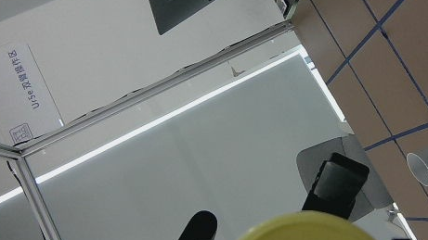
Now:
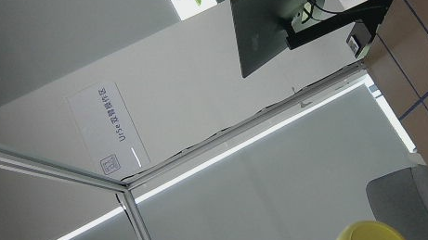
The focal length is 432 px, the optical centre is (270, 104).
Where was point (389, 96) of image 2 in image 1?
[316, 59]
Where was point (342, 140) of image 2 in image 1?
[275, 111]
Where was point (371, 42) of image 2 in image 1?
out of view
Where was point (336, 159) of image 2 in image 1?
[269, 130]
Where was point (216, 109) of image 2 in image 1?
[143, 77]
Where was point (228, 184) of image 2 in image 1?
[155, 156]
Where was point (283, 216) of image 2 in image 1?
[213, 188]
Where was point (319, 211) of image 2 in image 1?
[250, 183]
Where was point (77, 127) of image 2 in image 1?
out of view
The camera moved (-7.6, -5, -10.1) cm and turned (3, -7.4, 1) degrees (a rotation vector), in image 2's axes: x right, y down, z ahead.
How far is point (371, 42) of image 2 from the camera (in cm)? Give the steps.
In image 1: out of view, so can't triangulate
Depth ≈ 139.6 cm
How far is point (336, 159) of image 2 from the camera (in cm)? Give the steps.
In image 1: (269, 130)
Lens distortion: small
With the camera's turn undone = (269, 130) rotated by (-3, 7.4, -1) degrees = (326, 153)
Shift in x = 326 - 336 = -10 px
Pixels from centre = 326 - 270 = 56 px
Depth = (focal length · move right - pixels from centre · move ahead) / shift = (432 · (-7.6) - 56 · (-10.1)) / (-10) = (-3283.2 - (-565.6)) / (-10) = -2717.6 / (-10) = 271.8 cm
